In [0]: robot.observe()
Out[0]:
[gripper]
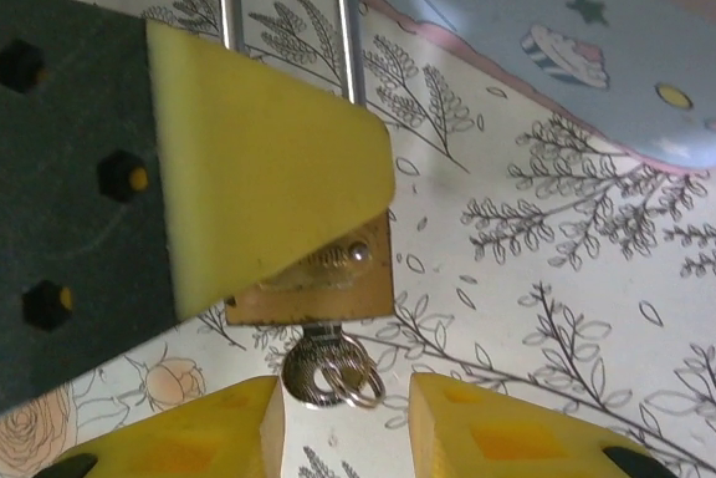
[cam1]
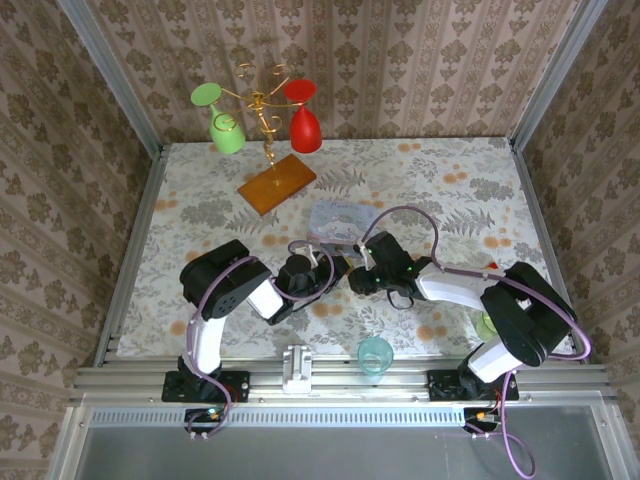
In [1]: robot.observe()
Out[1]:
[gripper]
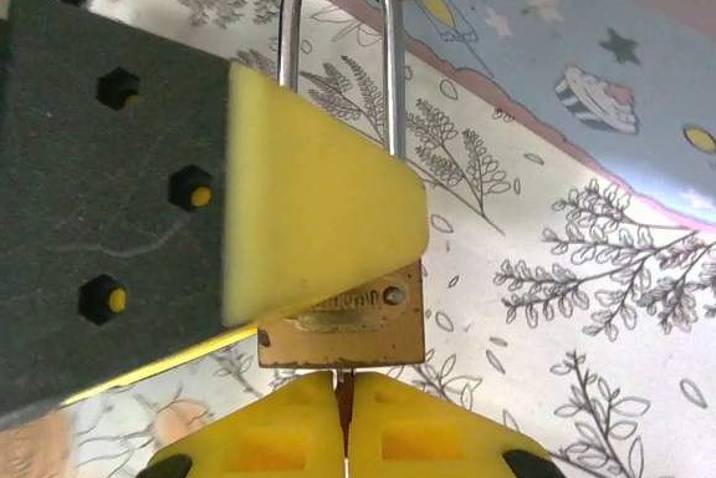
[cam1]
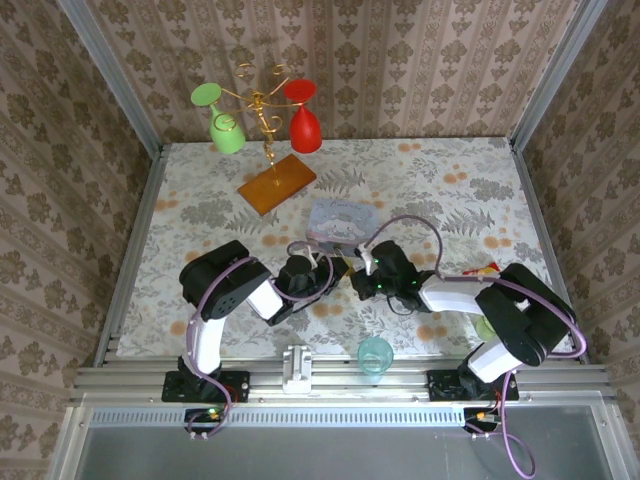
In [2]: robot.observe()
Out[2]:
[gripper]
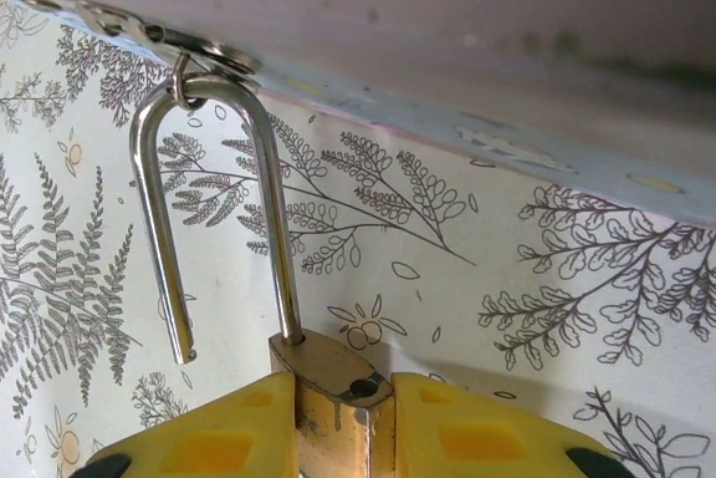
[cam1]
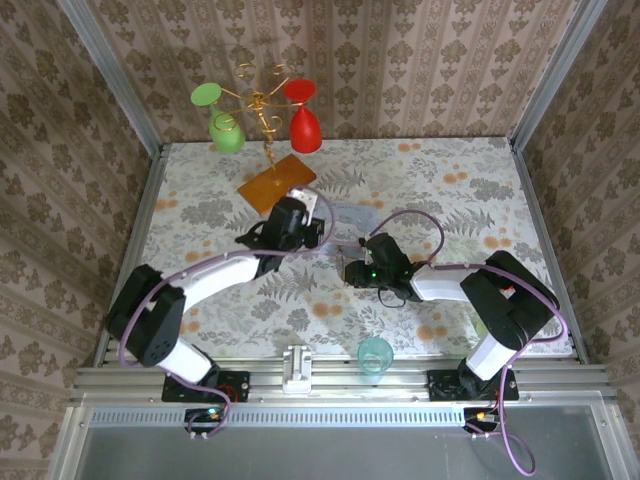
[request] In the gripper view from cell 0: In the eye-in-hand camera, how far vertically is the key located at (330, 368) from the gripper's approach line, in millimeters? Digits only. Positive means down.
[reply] -10
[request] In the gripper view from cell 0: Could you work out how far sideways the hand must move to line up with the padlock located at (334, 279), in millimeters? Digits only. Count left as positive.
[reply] +2
